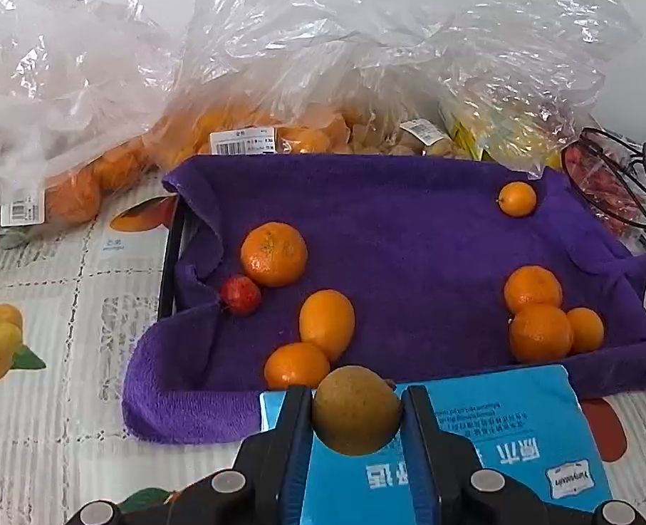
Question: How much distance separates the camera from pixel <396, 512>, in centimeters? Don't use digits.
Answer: fourteen centimetres

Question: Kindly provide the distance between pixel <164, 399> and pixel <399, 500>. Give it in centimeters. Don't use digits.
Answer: twelve centimetres

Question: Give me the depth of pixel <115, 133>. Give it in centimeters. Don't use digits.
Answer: twenty-two centimetres

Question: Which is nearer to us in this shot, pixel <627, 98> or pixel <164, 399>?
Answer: pixel <164, 399>

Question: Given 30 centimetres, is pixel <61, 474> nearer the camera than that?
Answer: yes

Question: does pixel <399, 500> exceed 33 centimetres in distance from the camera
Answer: no

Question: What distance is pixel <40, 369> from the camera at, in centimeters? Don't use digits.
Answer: twenty-three centimetres

